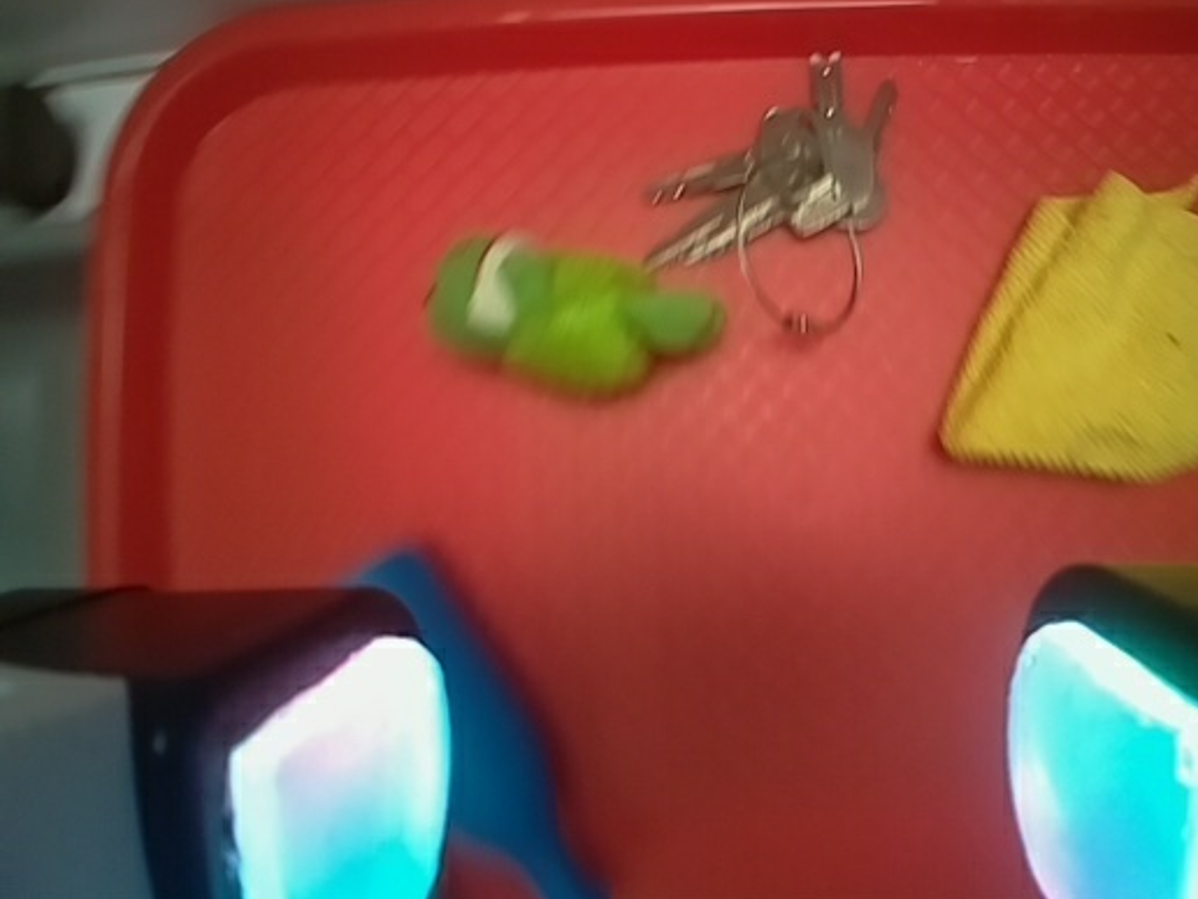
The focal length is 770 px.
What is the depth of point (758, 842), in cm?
21.8
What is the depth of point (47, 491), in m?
0.232
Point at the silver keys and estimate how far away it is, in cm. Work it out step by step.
Location: (783, 187)
Endpoints: (742, 271), (837, 54)
Size in the image = √((837 − 742)² + (271 − 54)²) = 237 px
Actual size ≈ 7.7 cm
Distance = focal length × actual size / size in the image = 770 × 7.7 / 237 = 25.0 cm
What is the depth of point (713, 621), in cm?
22.4
